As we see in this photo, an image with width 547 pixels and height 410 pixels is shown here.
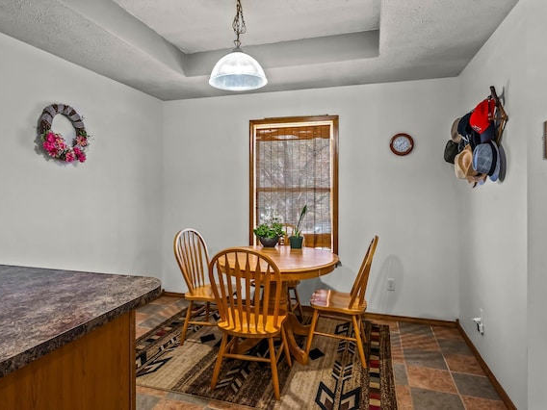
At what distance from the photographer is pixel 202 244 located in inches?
143

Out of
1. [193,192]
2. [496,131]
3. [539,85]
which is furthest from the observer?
[193,192]

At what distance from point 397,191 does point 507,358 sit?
175 centimetres

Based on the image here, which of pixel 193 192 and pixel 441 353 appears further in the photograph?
pixel 193 192

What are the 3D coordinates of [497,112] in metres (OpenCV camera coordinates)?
(1.38, -0.57, 2.23)

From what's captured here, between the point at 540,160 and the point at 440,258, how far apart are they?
68.8 inches

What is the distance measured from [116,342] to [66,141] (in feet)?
7.76

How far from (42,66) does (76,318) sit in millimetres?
2522

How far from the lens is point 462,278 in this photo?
3237 mm

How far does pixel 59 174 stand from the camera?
9.35 ft

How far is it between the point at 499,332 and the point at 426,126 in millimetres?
1942

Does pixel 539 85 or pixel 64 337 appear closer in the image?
pixel 64 337

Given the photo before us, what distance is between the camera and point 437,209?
344 centimetres

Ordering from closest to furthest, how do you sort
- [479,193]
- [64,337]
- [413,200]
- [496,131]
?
[64,337] → [496,131] → [479,193] → [413,200]

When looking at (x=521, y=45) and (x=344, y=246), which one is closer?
(x=521, y=45)

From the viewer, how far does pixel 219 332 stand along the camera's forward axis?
10.4 ft

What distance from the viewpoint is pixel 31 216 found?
2.62 metres

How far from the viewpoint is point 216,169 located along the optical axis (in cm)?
405

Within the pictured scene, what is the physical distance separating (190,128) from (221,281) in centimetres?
248

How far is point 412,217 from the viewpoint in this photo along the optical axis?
350cm

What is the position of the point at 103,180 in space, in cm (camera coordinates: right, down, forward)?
(-162, -23, 333)

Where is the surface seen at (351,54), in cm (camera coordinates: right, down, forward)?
(65, -126, 299)

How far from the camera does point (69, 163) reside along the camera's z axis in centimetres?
293
